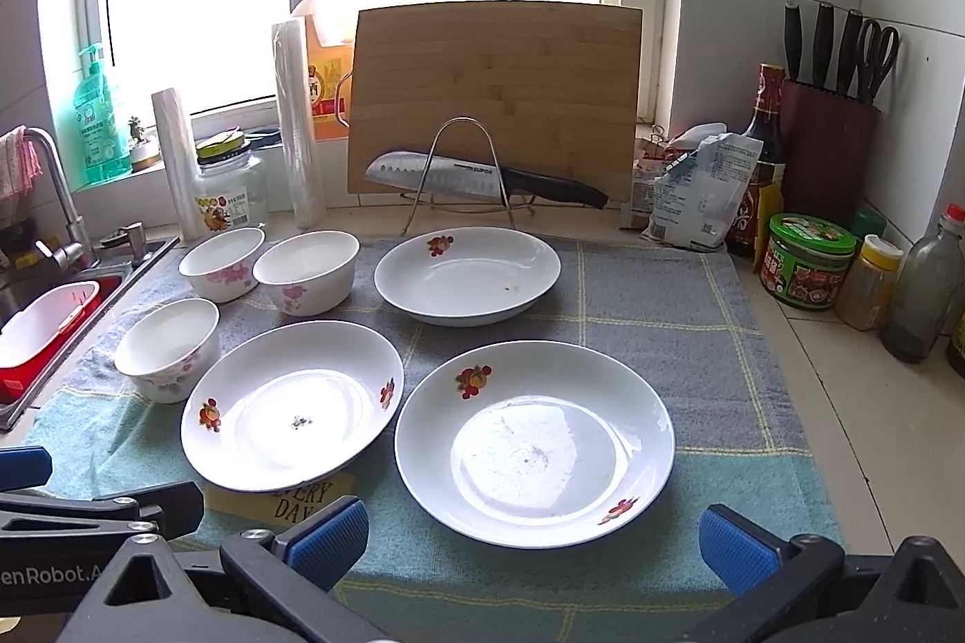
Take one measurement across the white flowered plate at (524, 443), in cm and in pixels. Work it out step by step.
Actual size ~ 18.0 cm
Edge pixels: (395, 444), (674, 444)
Size in pixels = 674 - 395 = 279 px
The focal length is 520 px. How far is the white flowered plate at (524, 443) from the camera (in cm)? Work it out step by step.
Depth = focal length * actual size / size in pixels = 520 * 18.0 / 279 = 33.5 cm
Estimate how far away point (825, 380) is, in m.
0.427
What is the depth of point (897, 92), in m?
0.422
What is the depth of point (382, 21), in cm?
50.7
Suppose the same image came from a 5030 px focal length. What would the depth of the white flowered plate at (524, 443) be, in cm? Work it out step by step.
Depth = focal length * actual size / size in pixels = 5030 * 18.0 / 279 = 324.5 cm
